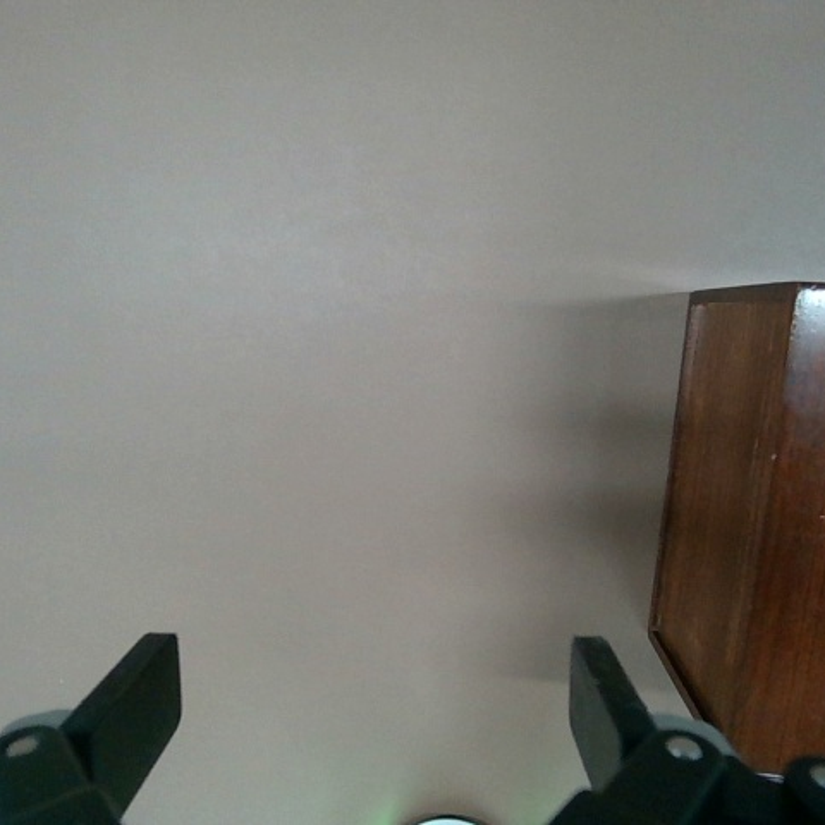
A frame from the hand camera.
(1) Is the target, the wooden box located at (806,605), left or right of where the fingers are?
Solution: Right
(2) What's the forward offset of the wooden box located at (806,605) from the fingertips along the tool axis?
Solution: Approx. 11 inches
